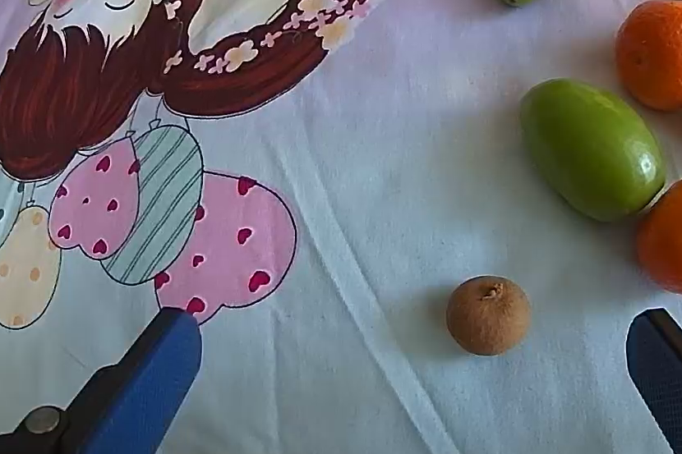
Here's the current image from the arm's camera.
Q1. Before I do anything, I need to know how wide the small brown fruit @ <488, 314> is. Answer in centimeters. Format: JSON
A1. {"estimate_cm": 2.5}

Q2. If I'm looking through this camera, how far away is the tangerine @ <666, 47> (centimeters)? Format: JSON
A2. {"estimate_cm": 15.3}

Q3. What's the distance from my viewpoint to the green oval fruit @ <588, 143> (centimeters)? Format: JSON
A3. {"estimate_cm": 14.8}

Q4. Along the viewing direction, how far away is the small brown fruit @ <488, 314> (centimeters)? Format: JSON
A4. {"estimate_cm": 14.2}

